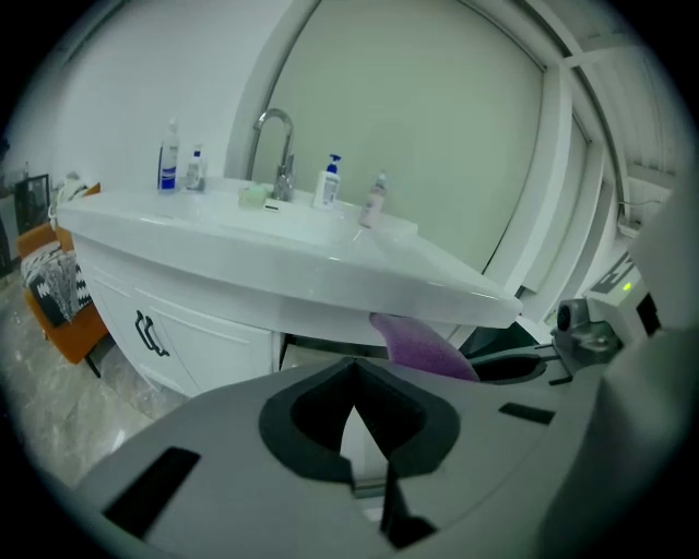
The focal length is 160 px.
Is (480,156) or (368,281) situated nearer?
(368,281)

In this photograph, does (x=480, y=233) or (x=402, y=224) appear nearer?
(x=402, y=224)

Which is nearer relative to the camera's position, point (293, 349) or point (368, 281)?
point (368, 281)

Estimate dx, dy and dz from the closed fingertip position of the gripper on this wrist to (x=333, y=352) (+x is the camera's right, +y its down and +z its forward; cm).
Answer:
(-4.2, 8.8, 18.7)

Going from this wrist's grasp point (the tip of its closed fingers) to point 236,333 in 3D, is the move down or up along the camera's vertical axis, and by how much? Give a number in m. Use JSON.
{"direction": "down", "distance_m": 0.030}

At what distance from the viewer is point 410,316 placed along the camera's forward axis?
16.7cm

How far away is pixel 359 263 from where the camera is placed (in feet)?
0.447

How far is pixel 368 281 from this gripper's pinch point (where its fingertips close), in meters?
0.061

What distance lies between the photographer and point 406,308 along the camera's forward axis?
0.162 metres

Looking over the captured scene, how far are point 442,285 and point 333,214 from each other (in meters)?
0.413

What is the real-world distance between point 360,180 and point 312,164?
22.1 centimetres

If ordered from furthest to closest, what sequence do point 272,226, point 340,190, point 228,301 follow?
point 340,190
point 272,226
point 228,301

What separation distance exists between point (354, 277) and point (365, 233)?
0.366m

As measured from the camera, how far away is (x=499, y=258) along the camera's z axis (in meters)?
0.884

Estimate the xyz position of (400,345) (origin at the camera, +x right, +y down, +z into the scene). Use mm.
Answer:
(38, 53, 121)

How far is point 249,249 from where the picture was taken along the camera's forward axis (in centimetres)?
12.1

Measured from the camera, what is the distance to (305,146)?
1.892ft

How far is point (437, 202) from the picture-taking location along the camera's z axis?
0.736m

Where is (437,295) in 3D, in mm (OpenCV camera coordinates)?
(88, 18, 158)

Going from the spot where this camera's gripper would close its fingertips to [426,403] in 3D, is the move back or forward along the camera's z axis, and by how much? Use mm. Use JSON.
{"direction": "back", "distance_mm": 59}

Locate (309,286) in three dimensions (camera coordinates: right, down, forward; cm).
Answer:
(-3.6, 0.8, 14.1)

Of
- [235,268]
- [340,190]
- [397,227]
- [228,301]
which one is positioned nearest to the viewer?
[235,268]

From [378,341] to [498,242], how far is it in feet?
3.887

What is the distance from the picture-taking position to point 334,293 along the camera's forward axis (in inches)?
5.75

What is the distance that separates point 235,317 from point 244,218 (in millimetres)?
345

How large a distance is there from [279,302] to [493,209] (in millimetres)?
1179

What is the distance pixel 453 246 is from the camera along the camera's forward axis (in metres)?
0.861
